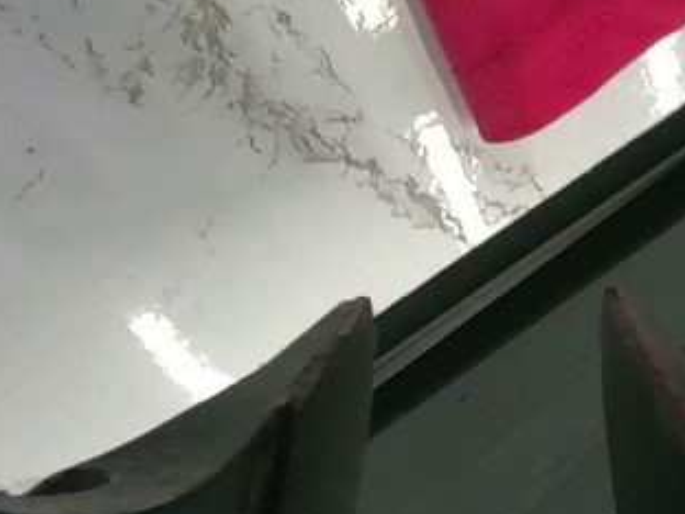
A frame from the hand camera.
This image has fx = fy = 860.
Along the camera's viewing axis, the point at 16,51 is 6 inches out.
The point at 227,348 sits 7 inches from the camera.
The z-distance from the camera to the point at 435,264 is 8 inches.
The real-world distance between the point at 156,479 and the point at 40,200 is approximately 4 inches.
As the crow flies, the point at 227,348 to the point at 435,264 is 2 inches.
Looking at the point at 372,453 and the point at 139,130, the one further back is the point at 372,453.
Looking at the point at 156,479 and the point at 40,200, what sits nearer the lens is the point at 156,479.
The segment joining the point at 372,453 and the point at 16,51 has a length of 5 inches.
